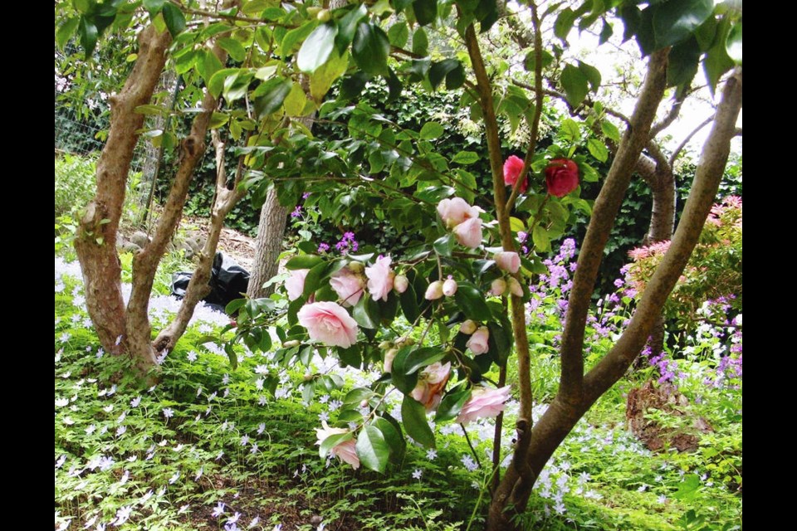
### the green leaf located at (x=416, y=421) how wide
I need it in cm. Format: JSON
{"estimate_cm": 4.0}

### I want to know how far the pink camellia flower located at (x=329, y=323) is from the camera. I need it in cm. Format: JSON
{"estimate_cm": 151.8}

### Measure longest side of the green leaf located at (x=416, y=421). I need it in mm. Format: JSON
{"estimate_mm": 100}

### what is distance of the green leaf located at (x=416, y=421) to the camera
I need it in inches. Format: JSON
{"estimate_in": 59.6}

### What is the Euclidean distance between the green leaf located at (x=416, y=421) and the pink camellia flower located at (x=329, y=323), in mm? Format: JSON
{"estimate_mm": 229}

